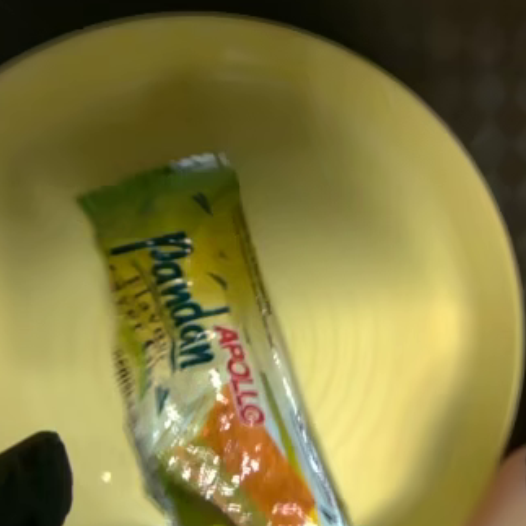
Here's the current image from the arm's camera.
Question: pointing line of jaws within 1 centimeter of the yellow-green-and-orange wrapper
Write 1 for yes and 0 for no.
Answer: 0

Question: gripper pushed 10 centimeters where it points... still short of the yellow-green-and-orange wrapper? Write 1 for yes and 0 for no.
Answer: 0

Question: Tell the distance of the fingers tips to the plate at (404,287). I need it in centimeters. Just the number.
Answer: 9.2

